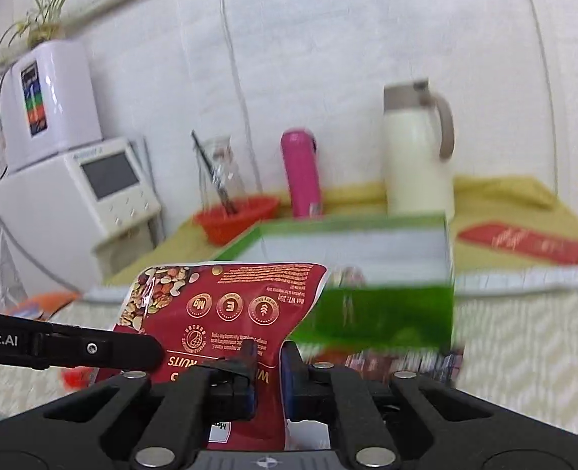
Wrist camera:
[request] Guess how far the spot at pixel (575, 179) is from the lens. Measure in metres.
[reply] 0.62m
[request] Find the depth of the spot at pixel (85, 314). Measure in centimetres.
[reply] 52cm
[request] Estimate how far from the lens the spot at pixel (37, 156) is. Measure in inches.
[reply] 29in
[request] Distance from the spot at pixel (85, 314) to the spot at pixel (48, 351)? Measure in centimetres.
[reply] 48cm
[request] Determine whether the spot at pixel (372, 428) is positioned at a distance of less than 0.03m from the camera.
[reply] No
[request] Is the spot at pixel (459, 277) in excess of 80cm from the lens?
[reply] No
